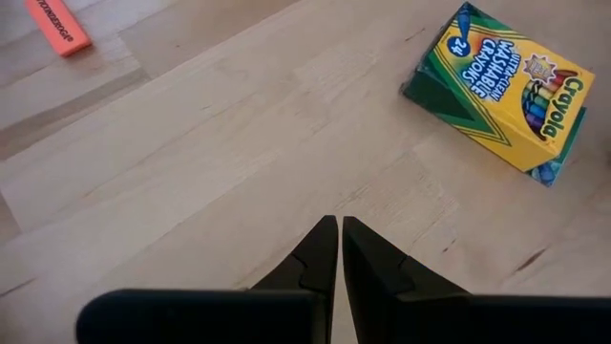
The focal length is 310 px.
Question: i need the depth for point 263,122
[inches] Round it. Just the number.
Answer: 8

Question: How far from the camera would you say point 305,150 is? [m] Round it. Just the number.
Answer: 0.20

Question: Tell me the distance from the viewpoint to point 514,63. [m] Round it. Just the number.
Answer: 0.20

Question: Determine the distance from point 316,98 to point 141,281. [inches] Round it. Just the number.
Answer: 6

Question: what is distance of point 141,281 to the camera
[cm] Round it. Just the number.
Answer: 17

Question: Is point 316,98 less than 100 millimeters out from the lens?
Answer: No

